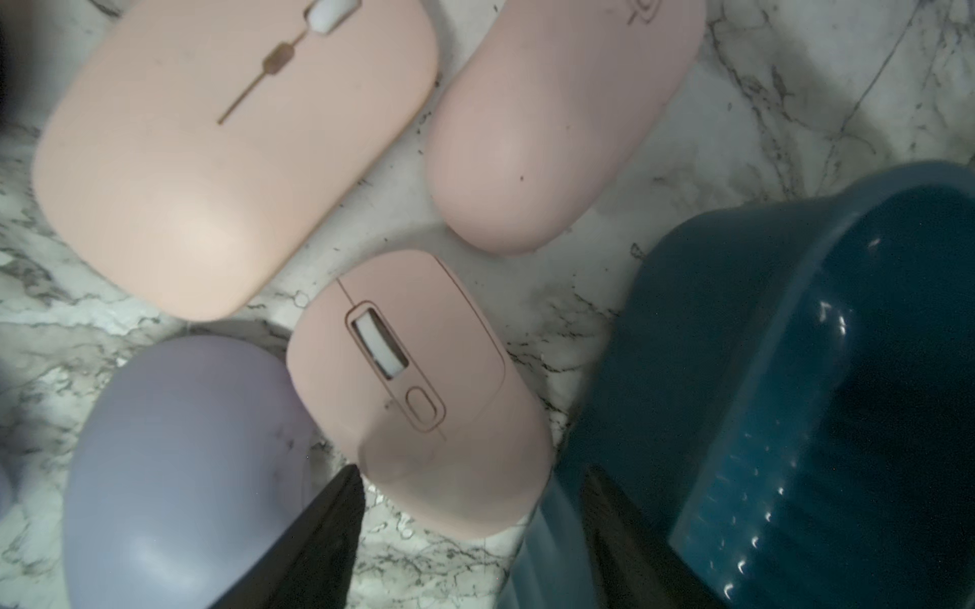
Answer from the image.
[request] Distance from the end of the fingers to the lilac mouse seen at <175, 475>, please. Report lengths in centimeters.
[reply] 8.1 cm.
